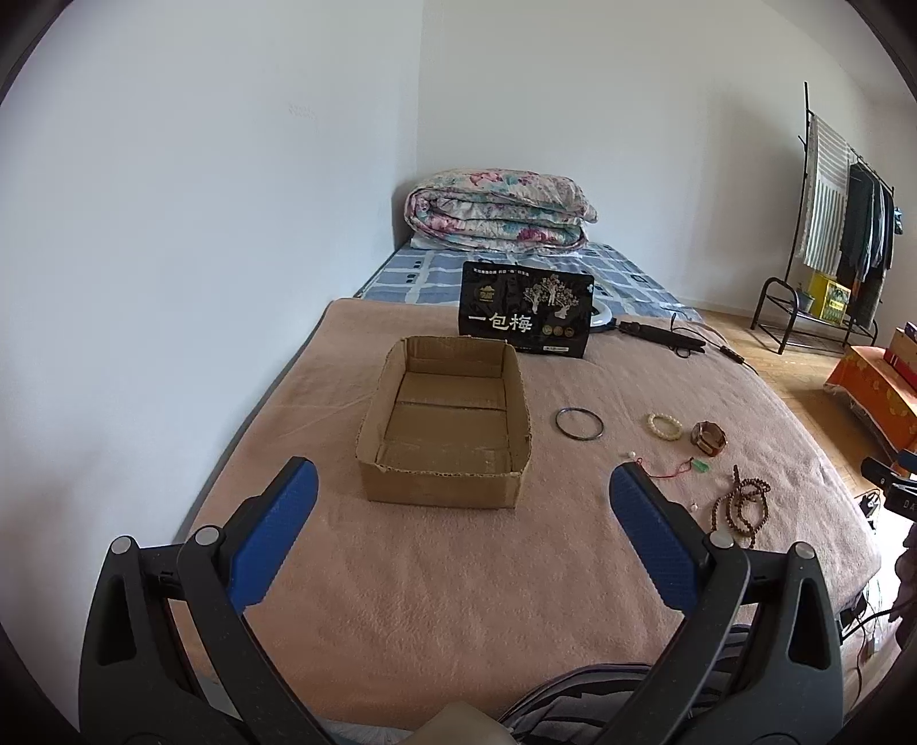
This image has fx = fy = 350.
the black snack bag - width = 5.8 inches
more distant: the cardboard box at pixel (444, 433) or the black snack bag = The black snack bag
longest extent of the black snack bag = 9.2 inches
